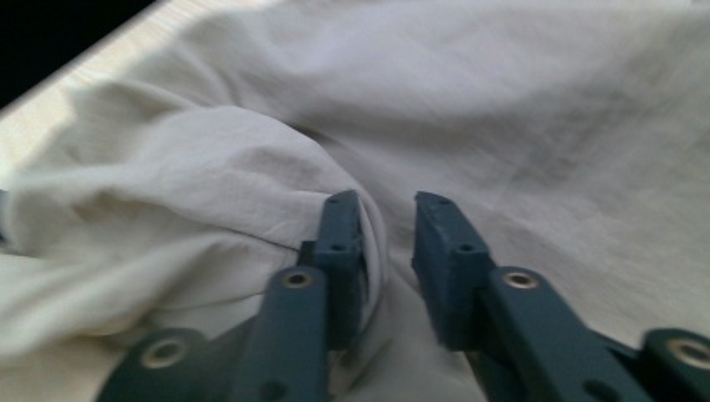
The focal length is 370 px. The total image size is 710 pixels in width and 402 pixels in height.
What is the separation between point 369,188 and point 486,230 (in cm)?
4.1

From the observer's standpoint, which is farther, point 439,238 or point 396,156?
point 396,156

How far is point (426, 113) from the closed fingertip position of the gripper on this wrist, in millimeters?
43

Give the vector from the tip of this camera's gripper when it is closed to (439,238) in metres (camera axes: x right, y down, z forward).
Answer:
(0.009, 0.002, -0.035)

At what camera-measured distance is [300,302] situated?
6.1cm

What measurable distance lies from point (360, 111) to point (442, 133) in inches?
1.23

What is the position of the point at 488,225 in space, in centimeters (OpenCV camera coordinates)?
(4.2, 0.8, 11.5)

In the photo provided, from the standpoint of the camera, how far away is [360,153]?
139 millimetres

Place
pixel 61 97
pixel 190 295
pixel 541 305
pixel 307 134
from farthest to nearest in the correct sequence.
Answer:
pixel 61 97 → pixel 307 134 → pixel 190 295 → pixel 541 305

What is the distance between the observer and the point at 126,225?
128 millimetres

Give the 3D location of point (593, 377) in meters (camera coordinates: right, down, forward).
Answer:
(0.032, 0.024, 0.048)

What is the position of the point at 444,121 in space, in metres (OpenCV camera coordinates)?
(0.031, -0.028, 0.127)

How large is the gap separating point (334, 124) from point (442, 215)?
0.074m

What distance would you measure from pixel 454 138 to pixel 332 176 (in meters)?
0.045

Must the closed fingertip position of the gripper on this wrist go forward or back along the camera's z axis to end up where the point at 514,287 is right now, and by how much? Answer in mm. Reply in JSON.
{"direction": "back", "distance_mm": 48}

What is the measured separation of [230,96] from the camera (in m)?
0.172

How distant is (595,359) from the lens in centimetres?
5.1

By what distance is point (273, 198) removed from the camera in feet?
0.373

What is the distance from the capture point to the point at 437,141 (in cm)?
12.8

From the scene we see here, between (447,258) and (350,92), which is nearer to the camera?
(447,258)

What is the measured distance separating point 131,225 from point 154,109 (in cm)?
6.9

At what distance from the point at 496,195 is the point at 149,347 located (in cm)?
10.4

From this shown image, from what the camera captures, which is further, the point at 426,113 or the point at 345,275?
the point at 426,113

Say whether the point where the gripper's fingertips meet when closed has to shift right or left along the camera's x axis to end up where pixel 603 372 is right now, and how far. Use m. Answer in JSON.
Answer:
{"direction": "right", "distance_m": 0.025}

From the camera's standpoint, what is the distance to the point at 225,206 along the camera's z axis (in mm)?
109

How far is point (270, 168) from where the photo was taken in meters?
0.122

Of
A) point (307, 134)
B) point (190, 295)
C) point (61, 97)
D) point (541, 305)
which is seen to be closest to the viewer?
point (541, 305)
